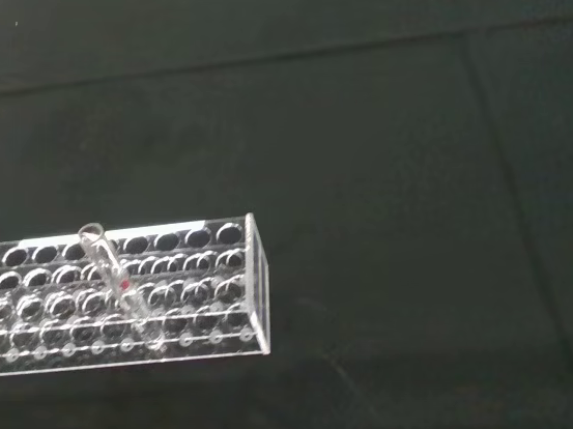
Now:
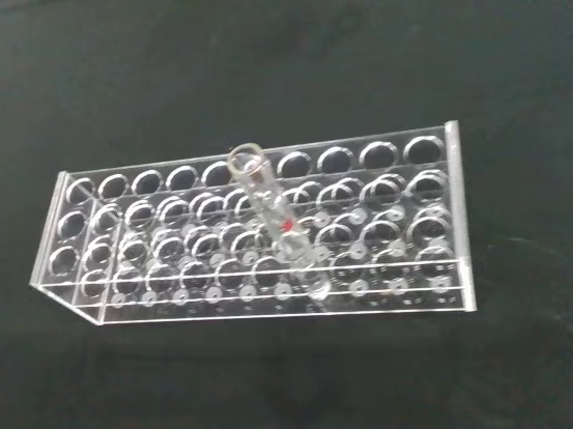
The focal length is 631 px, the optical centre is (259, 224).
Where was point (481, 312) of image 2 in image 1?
[274, 354]
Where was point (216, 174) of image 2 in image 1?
[74, 250]
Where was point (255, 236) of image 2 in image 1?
[104, 300]
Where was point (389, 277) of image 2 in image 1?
[206, 327]
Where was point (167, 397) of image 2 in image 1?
out of view
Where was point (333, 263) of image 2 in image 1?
[164, 317]
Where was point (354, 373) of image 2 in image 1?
[179, 406]
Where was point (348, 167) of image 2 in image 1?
[176, 246]
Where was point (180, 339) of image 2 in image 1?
[38, 387]
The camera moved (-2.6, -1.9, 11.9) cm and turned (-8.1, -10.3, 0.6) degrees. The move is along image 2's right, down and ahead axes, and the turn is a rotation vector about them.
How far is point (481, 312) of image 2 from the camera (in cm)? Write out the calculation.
In image 1: (274, 354)
Lens distortion: small
With the camera's turn undone = (274, 354) rotated by (8.1, 10.3, -0.6) degrees = (389, 264)
Disparity in x = 389 - 481 = -92 px
Pixels from centre = 389 - 259 = 130 px
Depth = (focal length × move right - pixels from centre × move ahead) / disparity = (631 × (-2.6) - 130 × 11.9) / (-92) = (-1640.6 - 1547) / (-92) = -3187.6 / (-92) = 34.6 cm
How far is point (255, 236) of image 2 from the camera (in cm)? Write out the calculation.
In image 1: (104, 300)
Lens distortion: small
With the camera's turn undone = (104, 300) rotated by (8.1, 10.3, -0.6) degrees = (222, 210)
Disparity in x = 222 - 255 = -33 px
Pixels from centre = 222 - 259 = -37 px
Depth = (focal length × move right - pixels from centre × move ahead) / disparity = (631 × (-2.6) - (-37) × 11.9) / (-33) = (-1640.6 - (-440.3)) / (-33) = -1200.3 / (-33) = 36.4 cm
